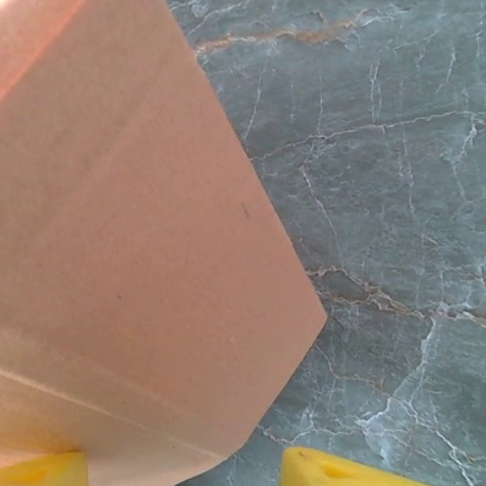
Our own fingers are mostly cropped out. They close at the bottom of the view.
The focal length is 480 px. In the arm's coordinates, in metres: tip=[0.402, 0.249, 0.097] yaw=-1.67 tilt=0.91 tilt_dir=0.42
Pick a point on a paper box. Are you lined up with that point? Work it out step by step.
Paper box: at (85, 282)
Going straight down, the gripper lands at: (308, 456)
Error right in the picture ≈ 0.008 m (as if seen from straight overhead; perspective puts the point's pixel left of the landing spot)
Error up in the picture ≈ 0.027 m
Picture right, in the arm's axes = (cos(yaw), sin(yaw)) = (cos(-1.67), sin(-1.67)) = (-0.099, -0.995)
Picture up, in the arm's axes = (-sin(yaw), cos(yaw)) = (0.995, -0.099)
Move = error right × picture right + error up × picture up = 0.008 × (-0.099, -0.995) + 0.027 × (0.995, -0.099) = (0.026, -0.011) m
Goal = tip + move = (0.402, 0.249) + (0.026, -0.011) = (0.428, 0.238) m
Length of the move = √(0.026² + (-0.011)²) = 0.028 m
Lined up (within 0.02 m)? 0.028 ≥ 0.02, so no
